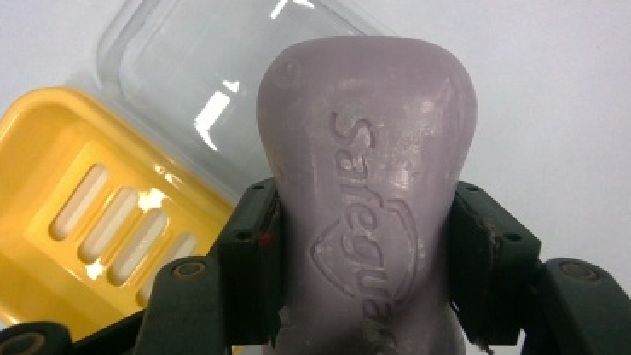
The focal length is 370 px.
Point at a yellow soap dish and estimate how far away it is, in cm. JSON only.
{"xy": [60, 222], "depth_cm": 17.1}
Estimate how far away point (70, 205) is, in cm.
17.1
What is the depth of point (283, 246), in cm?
7.9
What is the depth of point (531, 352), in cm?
6.9
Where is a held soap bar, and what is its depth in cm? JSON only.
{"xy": [367, 214], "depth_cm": 6.7}
